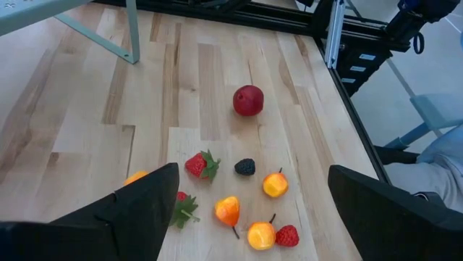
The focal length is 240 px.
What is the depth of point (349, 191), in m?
0.091
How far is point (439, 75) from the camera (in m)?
2.296
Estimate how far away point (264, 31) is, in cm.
51.9
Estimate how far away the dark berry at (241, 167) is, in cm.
30.9
